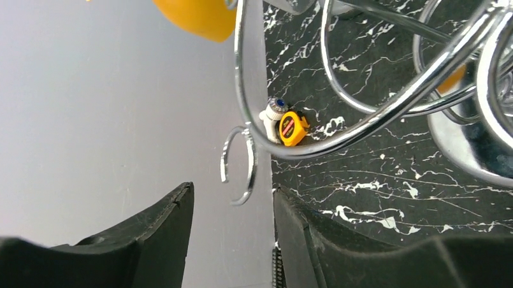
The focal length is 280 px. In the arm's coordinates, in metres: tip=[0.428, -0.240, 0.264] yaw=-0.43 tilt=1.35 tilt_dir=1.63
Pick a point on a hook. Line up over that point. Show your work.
Hook: at (236, 130)
Going straight down, the gripper lands at: (473, 193)
Gap right in the image ~ -0.358 m
Gap up in the image ~ 0.134 m
Image right, in the arm's axes = (cos(yaw), sin(yaw)) = (cos(-0.43), sin(-0.43)) = (0.909, -0.417)
Image up, in the arm's axes = (-sin(yaw), cos(yaw)) = (0.417, 0.909)
Move = gap right * image right + gap up * image up = -0.358 * (0.909, -0.417) + 0.134 * (0.417, 0.909) = (-0.270, 0.271) m
Goal = tip + move = (0.428, -0.240) + (-0.270, 0.271) = (0.158, 0.031) m
Length of the move = sqrt((-0.270)**2 + 0.271**2) = 0.383 m
Lined up already (within 0.02 m)? 0.383 >= 0.02, so no
